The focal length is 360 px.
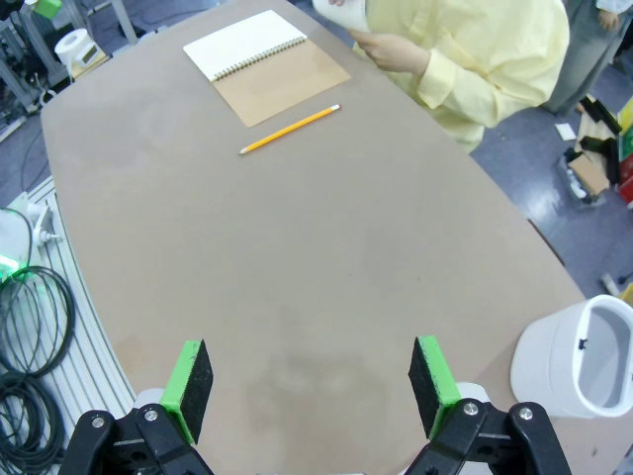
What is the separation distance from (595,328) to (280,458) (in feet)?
1.400

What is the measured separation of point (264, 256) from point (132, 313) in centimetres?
19.6

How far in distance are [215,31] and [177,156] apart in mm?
333

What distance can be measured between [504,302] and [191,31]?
0.778 metres

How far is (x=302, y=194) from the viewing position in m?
0.495

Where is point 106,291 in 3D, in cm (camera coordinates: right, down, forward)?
(-29.4, 6.2, 43.9)

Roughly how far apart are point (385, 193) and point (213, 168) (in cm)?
25.4

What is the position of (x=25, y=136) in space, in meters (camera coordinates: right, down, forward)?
(-1.828, -0.694, 1.630)

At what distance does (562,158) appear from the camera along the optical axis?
1.591 metres

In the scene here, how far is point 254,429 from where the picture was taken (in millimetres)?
383

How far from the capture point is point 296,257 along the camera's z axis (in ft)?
1.516

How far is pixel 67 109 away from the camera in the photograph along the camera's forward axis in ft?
1.860

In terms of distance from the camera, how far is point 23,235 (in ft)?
1.935

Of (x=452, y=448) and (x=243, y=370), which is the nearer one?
(x=452, y=448)

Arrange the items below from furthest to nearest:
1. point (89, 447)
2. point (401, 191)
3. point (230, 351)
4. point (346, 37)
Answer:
point (346, 37)
point (401, 191)
point (230, 351)
point (89, 447)

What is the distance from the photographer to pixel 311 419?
1.280 ft

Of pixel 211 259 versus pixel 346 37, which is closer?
pixel 211 259

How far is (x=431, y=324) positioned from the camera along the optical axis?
433mm

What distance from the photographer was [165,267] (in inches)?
17.85

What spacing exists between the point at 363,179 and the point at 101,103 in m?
0.519

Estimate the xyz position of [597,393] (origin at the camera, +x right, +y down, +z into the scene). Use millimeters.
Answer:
(363, 189, 334)

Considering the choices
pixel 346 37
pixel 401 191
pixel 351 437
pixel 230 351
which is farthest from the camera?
pixel 346 37

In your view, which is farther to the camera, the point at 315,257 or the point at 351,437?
the point at 315,257
